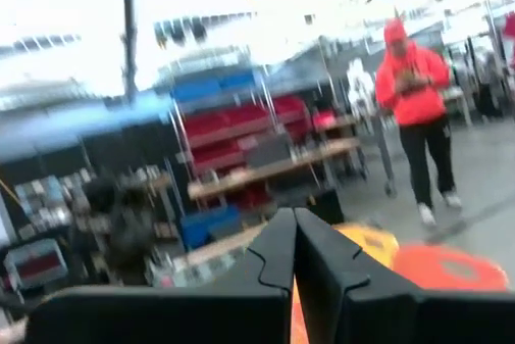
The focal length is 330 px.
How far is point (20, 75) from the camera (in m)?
3.485
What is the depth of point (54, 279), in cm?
216.1
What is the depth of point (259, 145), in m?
3.165
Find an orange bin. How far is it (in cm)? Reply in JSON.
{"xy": [439, 267], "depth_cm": 39.5}
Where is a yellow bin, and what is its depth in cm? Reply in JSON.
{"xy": [377, 242], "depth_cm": 49.2}
